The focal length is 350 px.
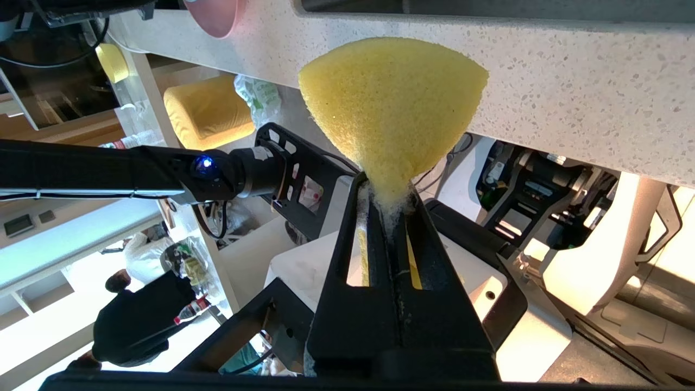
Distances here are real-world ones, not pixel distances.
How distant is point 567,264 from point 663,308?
1.236 feet

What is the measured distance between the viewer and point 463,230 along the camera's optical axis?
0.53 m

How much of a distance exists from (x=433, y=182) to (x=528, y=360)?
869 millimetres

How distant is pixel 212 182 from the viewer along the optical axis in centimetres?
54.4

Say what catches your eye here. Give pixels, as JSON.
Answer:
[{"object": "yellow sponge", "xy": [393, 103]}]

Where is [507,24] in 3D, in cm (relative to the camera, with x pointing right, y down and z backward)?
(12.9, -14.0, -28.1)

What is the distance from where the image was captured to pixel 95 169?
1.400 feet

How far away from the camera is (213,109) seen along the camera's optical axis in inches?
84.29

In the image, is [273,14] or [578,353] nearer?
[578,353]

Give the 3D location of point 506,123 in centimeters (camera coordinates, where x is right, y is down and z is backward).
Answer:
(14.3, -6.7, -31.7)

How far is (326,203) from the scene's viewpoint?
1.920 ft

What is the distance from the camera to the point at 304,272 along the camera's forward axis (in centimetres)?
32.5

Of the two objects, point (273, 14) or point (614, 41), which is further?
point (273, 14)

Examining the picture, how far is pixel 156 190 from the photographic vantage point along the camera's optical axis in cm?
48.1

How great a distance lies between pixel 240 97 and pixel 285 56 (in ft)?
6.24

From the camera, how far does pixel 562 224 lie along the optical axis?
41.85 inches

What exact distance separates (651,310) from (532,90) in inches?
48.21

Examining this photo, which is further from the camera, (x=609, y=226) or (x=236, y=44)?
(x=609, y=226)
